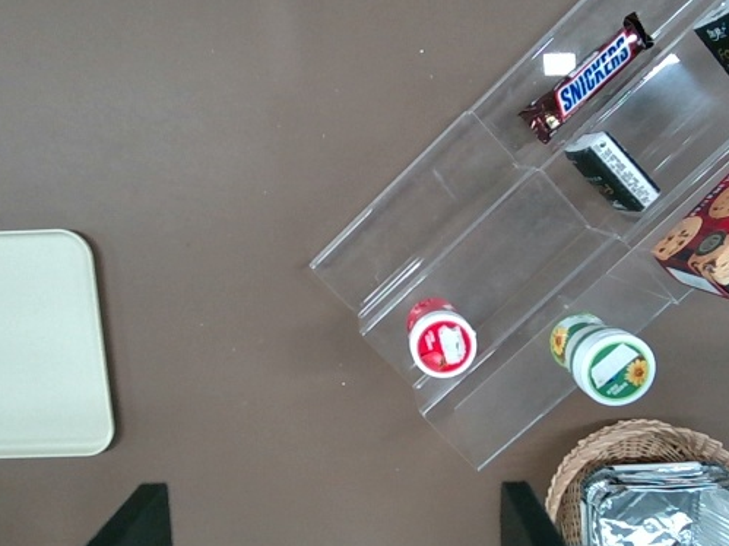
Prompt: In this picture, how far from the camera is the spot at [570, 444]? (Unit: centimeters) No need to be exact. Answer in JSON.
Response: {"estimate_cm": 64}

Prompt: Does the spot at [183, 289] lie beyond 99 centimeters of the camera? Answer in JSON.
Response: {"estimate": false}

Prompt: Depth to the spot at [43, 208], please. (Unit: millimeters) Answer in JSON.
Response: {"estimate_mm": 623}

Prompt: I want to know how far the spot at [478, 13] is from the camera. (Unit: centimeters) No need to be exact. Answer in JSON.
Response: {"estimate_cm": 57}

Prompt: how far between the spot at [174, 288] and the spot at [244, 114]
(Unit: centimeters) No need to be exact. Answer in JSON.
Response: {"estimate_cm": 20}

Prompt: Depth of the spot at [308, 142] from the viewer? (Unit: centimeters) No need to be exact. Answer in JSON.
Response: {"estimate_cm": 60}

